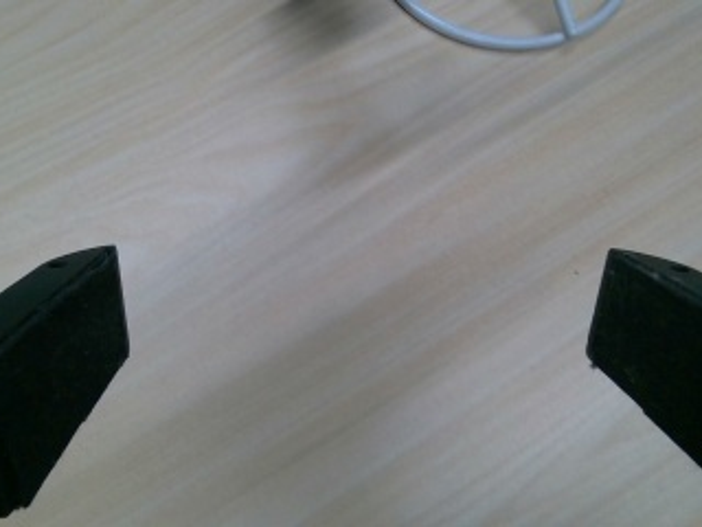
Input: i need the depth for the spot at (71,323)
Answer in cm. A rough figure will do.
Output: 7 cm
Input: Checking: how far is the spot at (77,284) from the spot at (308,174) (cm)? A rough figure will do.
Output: 15 cm
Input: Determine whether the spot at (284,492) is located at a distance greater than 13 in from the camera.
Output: No
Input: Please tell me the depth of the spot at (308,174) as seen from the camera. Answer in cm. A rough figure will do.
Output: 21 cm
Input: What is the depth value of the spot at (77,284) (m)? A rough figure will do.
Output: 0.08 m
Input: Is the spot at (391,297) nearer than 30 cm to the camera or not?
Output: Yes
